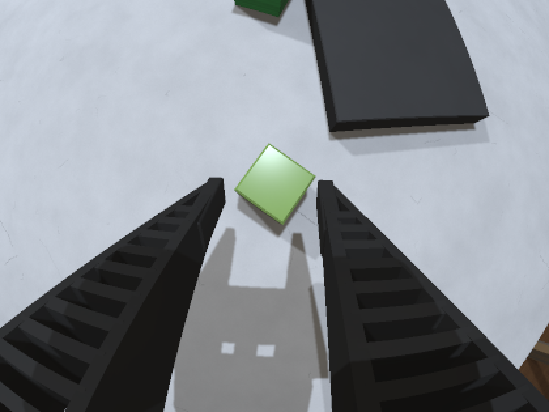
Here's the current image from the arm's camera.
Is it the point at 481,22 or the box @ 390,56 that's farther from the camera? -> point at 481,22
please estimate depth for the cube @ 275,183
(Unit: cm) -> 14.8
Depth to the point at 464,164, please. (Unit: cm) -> 18.7
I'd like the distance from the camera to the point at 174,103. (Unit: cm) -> 17.9
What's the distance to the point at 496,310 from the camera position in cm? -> 18.4
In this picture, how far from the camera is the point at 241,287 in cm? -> 17.6
